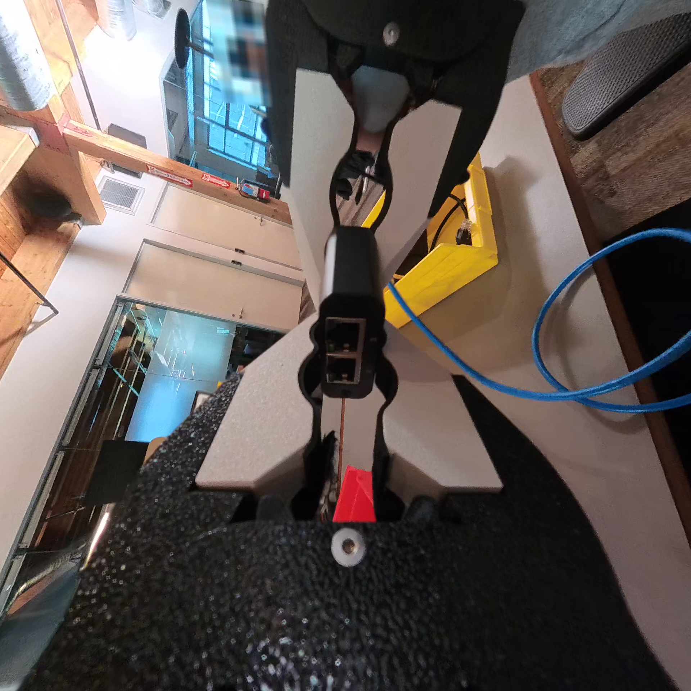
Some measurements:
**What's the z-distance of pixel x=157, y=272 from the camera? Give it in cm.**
412.7cm or so.

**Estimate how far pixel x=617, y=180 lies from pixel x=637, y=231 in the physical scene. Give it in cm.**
It comes to 82.9cm.

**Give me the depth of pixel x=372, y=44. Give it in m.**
That's 0.105m.

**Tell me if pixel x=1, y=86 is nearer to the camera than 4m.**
Yes

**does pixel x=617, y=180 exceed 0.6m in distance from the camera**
Yes

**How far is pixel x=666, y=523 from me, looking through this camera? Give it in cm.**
Estimated at 20.1cm.

